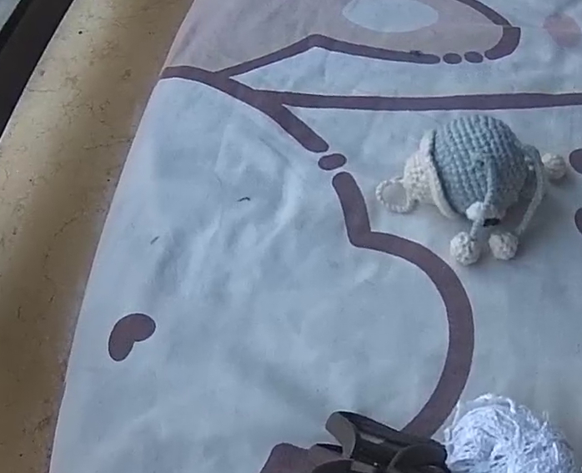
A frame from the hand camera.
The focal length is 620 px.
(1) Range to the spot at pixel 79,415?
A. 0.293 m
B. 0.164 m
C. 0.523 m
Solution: A
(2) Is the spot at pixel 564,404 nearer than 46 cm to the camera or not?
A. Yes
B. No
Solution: A
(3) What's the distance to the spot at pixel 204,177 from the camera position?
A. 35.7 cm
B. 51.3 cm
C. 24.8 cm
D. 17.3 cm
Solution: A
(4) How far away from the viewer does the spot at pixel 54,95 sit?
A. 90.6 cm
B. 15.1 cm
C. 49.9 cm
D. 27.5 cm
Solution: C
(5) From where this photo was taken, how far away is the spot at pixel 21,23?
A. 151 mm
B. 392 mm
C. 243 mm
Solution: B
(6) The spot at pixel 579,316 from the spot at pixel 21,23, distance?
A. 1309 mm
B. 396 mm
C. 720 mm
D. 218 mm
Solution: B
